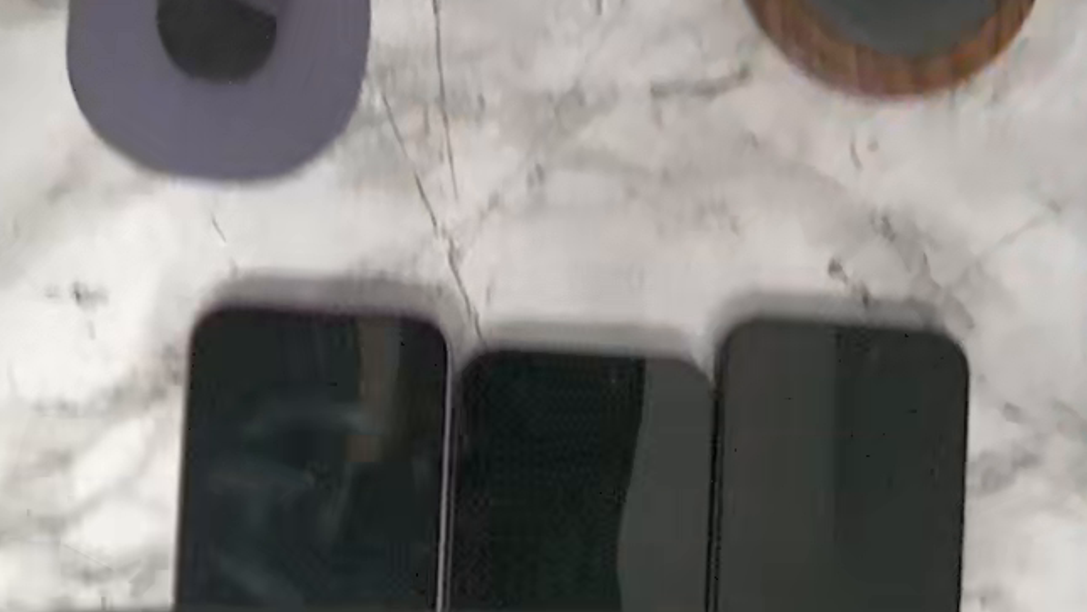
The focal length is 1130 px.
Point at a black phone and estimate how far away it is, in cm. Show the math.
Position in the image: (315, 390)
Edge pixels: (183, 454), (444, 464)
Size in the image = sqrt((444 - 183)^2 + (464 - 454)^2) = 261 px
Physical size: about 6.9 cm
Depth = focal length * physical size / size in the image = 1130 * 6.9 / 261 = 29.9 cm
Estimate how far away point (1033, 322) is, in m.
0.329
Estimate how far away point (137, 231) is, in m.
0.312
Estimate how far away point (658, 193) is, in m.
0.324
